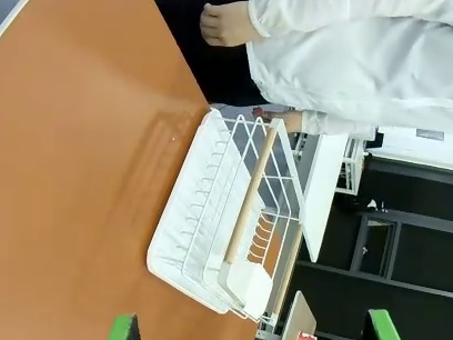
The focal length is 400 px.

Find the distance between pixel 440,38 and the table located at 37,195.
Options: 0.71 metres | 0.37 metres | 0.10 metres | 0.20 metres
0.71 metres

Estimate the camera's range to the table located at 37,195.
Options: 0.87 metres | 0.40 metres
0.40 metres

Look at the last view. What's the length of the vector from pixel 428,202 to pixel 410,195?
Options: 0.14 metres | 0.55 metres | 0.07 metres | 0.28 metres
0.28 metres

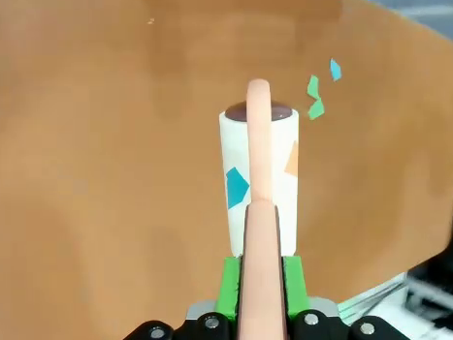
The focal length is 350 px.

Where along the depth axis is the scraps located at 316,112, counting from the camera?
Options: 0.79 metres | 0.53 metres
0.53 metres

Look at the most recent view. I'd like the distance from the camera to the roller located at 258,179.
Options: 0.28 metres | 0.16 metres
0.16 metres

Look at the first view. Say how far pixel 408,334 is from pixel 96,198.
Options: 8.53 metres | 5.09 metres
5.09 metres

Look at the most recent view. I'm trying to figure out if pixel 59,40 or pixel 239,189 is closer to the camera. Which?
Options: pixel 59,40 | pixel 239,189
pixel 239,189

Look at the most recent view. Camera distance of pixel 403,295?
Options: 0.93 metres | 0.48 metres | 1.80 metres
0.93 metres

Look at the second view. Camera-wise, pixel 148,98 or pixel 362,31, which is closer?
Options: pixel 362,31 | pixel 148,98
pixel 148,98

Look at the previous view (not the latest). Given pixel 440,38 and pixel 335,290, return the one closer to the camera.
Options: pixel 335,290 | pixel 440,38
pixel 440,38

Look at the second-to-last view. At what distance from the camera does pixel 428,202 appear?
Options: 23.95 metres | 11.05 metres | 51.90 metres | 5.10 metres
5.10 metres

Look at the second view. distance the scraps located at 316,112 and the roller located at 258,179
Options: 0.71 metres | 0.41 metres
0.41 metres

